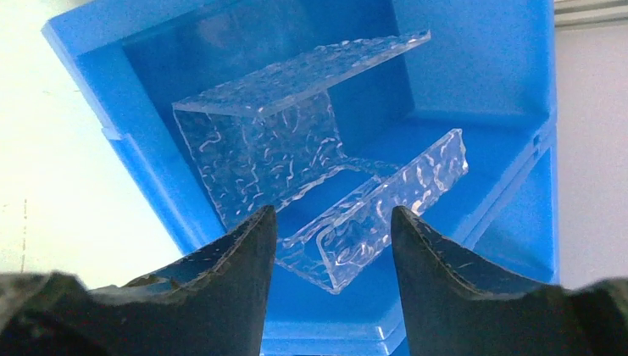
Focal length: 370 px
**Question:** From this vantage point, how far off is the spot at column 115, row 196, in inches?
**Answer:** 7.2 inches.

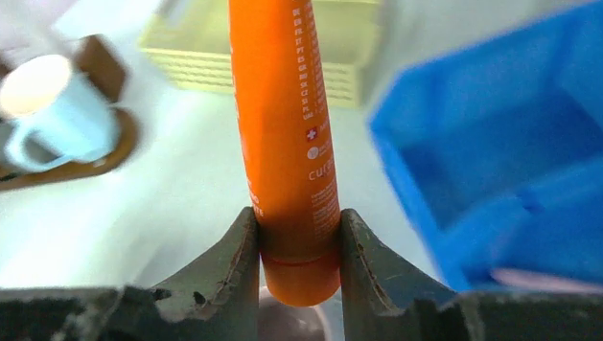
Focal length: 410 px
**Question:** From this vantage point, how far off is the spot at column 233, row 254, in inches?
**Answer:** 3.9 inches.

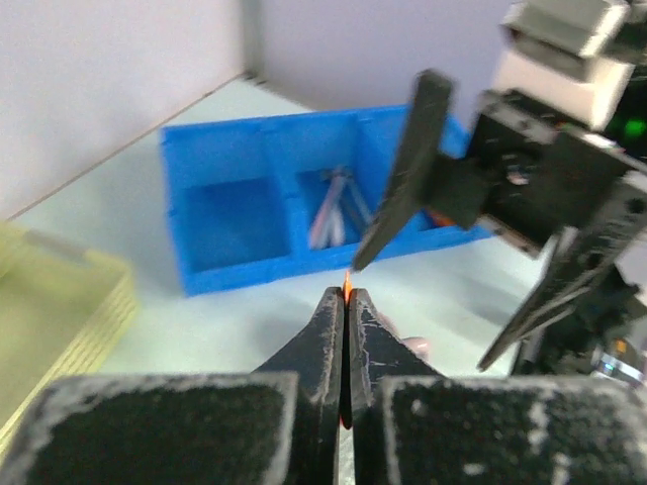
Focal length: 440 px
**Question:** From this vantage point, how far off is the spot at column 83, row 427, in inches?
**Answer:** 1.3 inches.

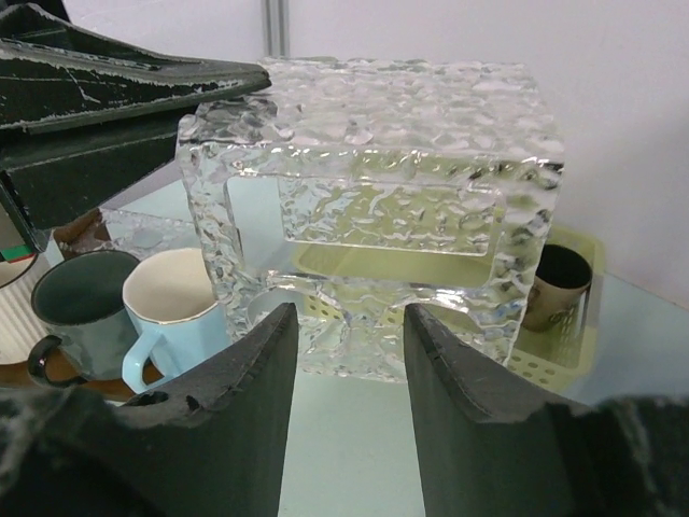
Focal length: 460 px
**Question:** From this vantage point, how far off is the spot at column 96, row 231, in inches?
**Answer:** 20.7 inches.

